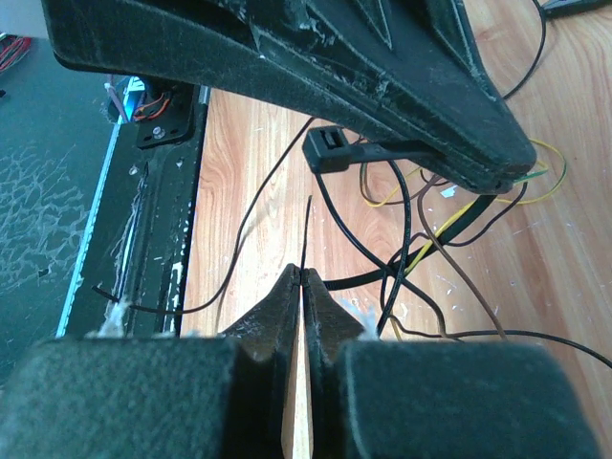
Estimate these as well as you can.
The scene depth at the surface at column 471, row 99 is 8.3 cm.
In camera coordinates, the surface at column 585, row 61 has a depth of 29.8 cm.
Relative to the surface at column 244, row 333, the surface at column 197, row 120 is further back by 33.8 cm.
The front-to-back separation from the surface at column 306, row 86 back to the surface at column 303, row 211 is 23.0 cm.
Measured point to point, the surface at column 244, row 333 and the surface at column 197, row 120 are 38.3 cm apart.
From the viewpoint of this photo, the surface at column 556, row 48 is 31.3 cm away.
Going straight from the surface at column 585, row 61 to the surface at column 303, row 211 covers 25.9 cm.
